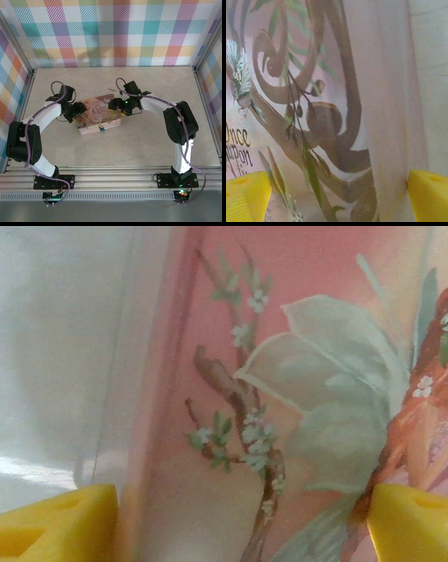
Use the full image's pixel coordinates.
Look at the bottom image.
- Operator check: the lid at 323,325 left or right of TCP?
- right
